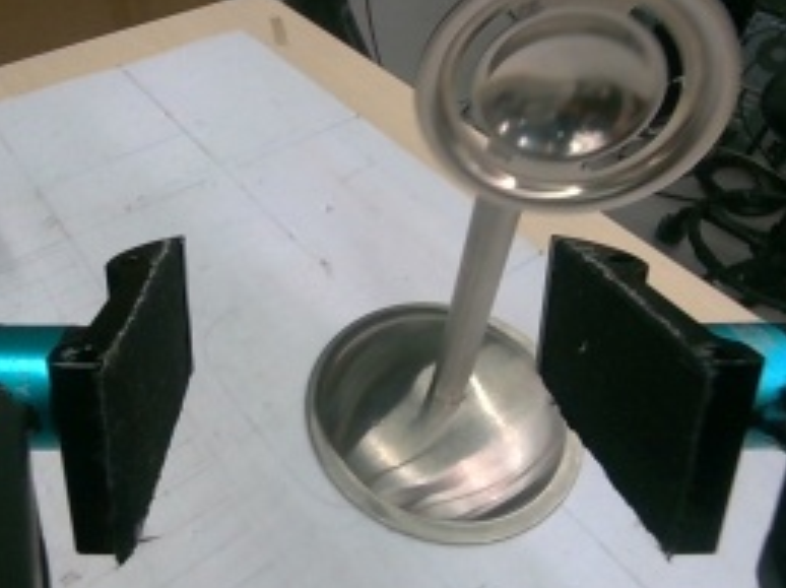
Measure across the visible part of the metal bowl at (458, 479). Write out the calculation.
Real size ≈ 14.0 cm
Edges: (380, 313), (493, 539)
Size in the image = √((493 - 380)² + (539 - 313)²) = 253 px
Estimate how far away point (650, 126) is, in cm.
19.7
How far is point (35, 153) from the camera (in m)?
0.524
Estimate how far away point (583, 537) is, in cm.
30.9
